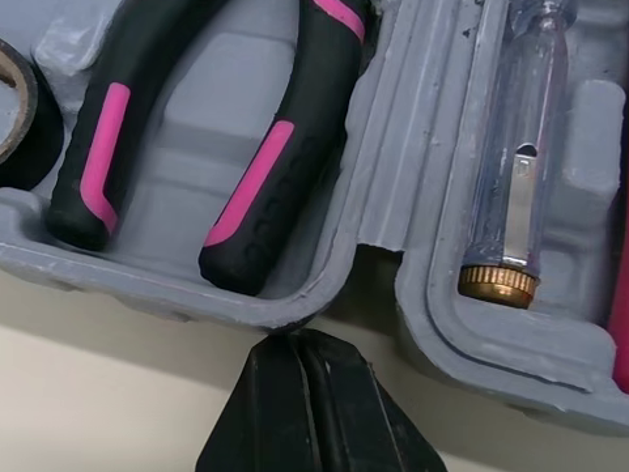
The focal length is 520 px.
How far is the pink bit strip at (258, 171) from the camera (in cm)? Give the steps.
Physical size ≈ 2.6 cm
Endpoints: (214, 245), (288, 122)
Apparent size = √((288 - 214)² + (245 - 122)²) = 144 px
Distance from the camera = focal length × physical size / apparent size = 520 × 2.6 / 144 = 9.4 cm
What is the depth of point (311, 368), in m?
0.08
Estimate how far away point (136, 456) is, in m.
0.10
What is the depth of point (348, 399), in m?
0.07
